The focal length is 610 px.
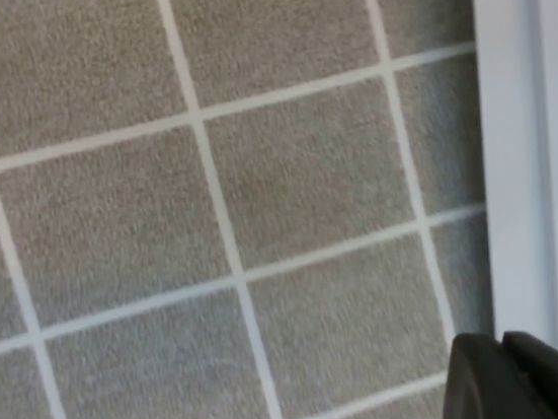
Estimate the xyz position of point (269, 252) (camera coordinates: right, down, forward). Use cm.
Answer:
(-0.3, 1.3, 18.4)

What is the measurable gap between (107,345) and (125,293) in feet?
0.052

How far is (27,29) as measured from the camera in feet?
0.565

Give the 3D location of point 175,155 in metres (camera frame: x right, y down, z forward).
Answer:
(-0.030, -0.016, 0.179)

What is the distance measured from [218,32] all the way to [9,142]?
0.067 m

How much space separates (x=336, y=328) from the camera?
0.187 metres

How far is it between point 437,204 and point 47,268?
118 mm

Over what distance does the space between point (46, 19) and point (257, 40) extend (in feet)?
0.197

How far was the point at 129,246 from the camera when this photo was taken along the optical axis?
0.177 m

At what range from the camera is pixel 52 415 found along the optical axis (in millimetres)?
175

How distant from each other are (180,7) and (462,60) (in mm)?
86

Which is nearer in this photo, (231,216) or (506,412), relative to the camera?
(506,412)

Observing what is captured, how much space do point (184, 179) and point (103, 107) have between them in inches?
1.21

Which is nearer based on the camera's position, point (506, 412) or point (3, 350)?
point (506, 412)

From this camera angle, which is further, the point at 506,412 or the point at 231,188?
the point at 231,188

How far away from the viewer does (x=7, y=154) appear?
0.172 meters

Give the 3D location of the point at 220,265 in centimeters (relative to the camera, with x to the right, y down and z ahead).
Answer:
(-1.8, 1.7, 18.1)

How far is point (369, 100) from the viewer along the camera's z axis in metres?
0.187

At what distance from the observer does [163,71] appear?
178mm

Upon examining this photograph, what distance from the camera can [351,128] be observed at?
187mm

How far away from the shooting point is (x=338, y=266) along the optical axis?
18.7 cm
